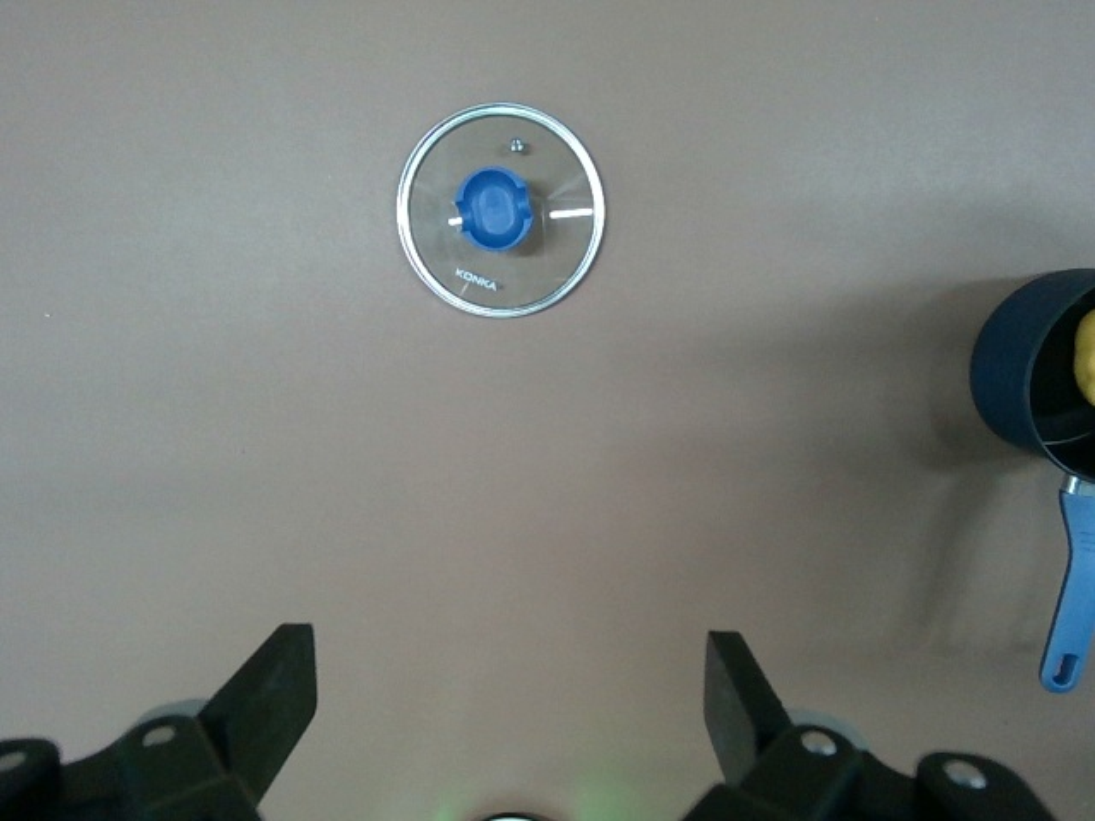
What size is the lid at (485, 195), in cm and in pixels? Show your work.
Real size ≈ 17.2 cm
Edges: (426, 136), (575, 285)
Size in the image = √((575 − 426)² + (285 − 136)²) = 211 px
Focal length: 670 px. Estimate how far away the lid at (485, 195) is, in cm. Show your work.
Distance from the camera = focal length × real size / size in the image = 670 × 17.2 / 211 = 54.6 cm
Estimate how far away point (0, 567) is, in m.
0.638
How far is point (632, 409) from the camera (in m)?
0.590
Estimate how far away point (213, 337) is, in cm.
58.5
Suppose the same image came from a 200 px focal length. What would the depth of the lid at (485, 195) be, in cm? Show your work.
Distance from the camera = focal length × real size / size in the image = 200 × 17.2 / 211 = 16.3 cm
